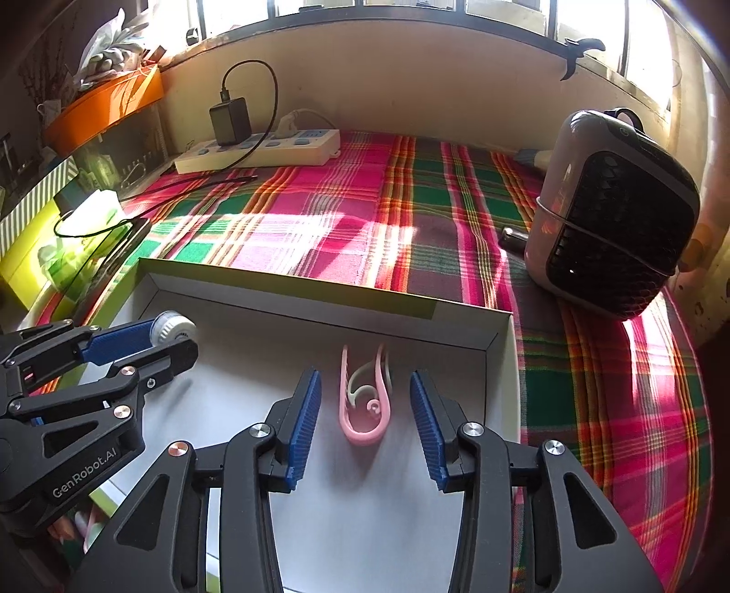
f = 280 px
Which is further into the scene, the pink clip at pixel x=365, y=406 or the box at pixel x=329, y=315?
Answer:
Probably the box.
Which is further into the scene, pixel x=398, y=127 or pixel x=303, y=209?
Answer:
Probably pixel x=398, y=127.
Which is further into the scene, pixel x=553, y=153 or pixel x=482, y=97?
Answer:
Probably pixel x=482, y=97.
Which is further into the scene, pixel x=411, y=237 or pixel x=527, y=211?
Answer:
Probably pixel x=527, y=211.
